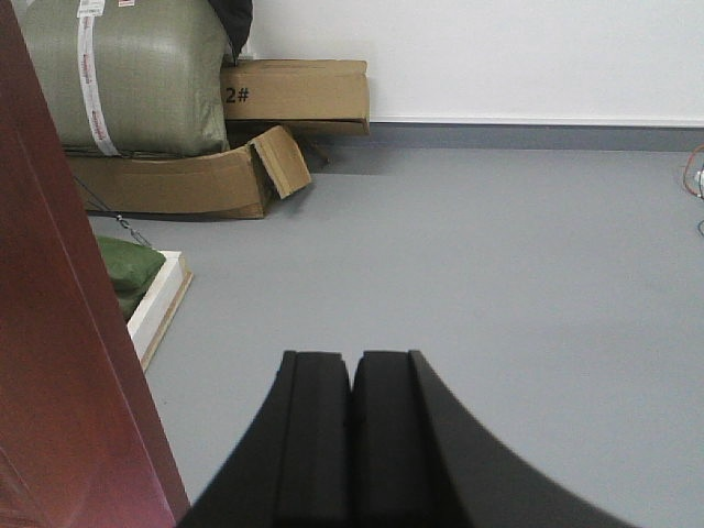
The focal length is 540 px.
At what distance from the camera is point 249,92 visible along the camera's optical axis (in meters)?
1.881

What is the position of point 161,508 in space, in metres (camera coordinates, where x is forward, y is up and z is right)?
(0.673, -0.321, -0.232)

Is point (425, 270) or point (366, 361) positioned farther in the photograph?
point (425, 270)

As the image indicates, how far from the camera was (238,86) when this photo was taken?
1886 mm

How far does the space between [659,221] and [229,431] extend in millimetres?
1479

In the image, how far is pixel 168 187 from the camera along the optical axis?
1.737 metres

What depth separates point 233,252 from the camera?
1.702m

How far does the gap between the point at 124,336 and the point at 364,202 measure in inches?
55.56

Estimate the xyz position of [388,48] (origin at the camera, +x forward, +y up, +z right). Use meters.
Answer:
(2.026, 0.732, 0.141)

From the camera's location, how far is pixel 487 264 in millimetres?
1622

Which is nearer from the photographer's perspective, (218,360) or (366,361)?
(366,361)

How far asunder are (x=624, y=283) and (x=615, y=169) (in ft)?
2.255

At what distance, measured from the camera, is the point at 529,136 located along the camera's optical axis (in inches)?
85.84

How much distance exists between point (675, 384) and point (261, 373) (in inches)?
37.69

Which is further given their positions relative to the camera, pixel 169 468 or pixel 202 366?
pixel 202 366

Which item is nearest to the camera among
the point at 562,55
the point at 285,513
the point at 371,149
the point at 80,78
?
the point at 285,513

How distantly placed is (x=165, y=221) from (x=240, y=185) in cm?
30.8

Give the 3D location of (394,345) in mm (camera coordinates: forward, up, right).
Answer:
(1309, -239, 105)

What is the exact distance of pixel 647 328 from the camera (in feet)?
4.586

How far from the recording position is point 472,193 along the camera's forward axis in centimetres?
195.2

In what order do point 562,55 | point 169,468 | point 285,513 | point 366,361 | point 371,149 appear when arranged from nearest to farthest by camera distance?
point 285,513 < point 366,361 < point 169,468 < point 562,55 < point 371,149

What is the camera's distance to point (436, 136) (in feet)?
7.268

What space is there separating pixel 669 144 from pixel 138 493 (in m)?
2.233
